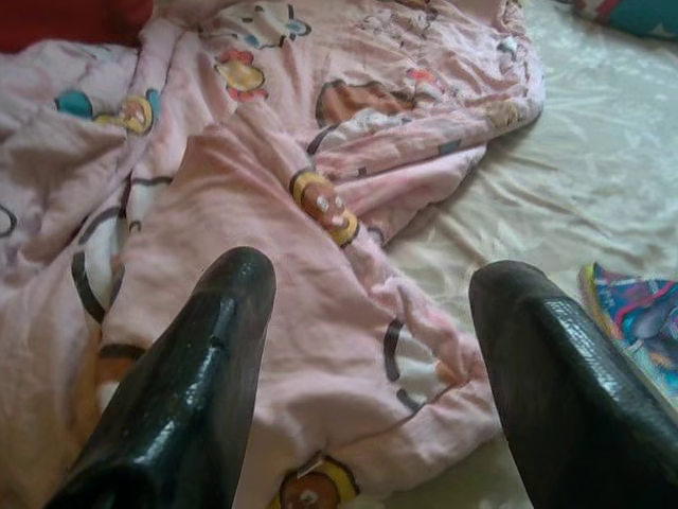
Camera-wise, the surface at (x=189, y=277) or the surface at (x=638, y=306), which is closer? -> surface at (x=189, y=277)
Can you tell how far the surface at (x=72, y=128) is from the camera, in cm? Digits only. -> 37.5
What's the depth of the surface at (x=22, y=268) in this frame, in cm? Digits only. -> 32.6
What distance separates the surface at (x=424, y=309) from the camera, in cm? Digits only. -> 34.5
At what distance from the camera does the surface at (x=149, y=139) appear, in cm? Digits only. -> 42.4
